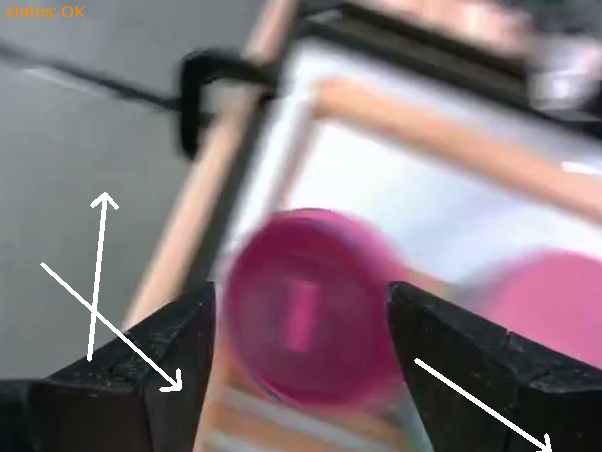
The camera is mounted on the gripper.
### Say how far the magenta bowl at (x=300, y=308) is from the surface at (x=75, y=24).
171 cm

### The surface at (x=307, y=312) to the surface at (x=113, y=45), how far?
159 cm

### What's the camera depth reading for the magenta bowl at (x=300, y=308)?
22 cm

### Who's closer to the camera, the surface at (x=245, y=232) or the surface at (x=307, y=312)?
The surface at (x=307, y=312)

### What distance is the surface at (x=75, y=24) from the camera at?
147 cm

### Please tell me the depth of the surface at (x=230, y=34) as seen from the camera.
159 cm

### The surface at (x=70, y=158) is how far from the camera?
121 cm

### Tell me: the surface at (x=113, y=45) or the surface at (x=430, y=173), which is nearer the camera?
The surface at (x=430, y=173)

